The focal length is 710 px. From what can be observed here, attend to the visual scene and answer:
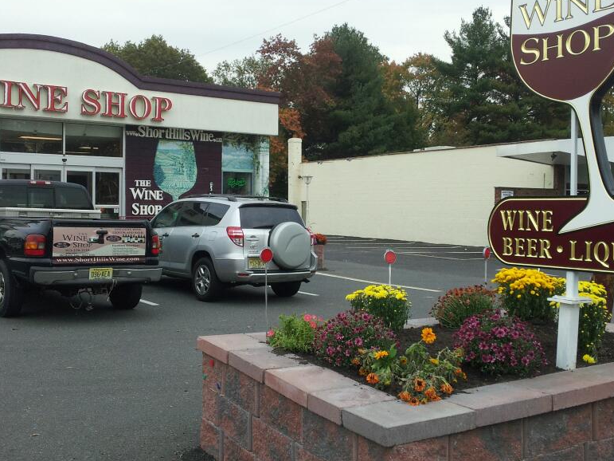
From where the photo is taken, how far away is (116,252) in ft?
32.2

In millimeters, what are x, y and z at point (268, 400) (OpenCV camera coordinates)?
(-218, 971, 4089)

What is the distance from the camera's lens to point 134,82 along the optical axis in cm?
2211

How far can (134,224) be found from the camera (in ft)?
32.8

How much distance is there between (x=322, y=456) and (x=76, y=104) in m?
19.4

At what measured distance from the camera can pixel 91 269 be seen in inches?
375

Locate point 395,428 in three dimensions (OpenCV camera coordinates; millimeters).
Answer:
(385, 861, 3121)

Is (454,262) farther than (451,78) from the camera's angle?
No

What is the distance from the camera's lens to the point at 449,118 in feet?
156

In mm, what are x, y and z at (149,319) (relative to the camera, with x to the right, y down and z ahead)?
(-2221, 1250, 10059)

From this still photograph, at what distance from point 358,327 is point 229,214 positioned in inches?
297

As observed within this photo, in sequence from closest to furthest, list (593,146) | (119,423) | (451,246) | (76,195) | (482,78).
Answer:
(593,146) → (119,423) → (76,195) → (451,246) → (482,78)

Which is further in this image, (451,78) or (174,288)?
(451,78)

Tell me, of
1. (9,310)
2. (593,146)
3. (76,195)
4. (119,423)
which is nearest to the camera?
(593,146)

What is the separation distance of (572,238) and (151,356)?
480 centimetres

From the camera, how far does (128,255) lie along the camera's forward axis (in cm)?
993

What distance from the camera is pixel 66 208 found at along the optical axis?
39.2 ft

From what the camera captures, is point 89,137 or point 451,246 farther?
point 451,246

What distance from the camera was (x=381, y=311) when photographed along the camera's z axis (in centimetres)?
552

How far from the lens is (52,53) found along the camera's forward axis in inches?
808

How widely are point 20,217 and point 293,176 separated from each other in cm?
2799

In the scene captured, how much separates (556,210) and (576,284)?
0.50 m

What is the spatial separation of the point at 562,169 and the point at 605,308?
2328 centimetres
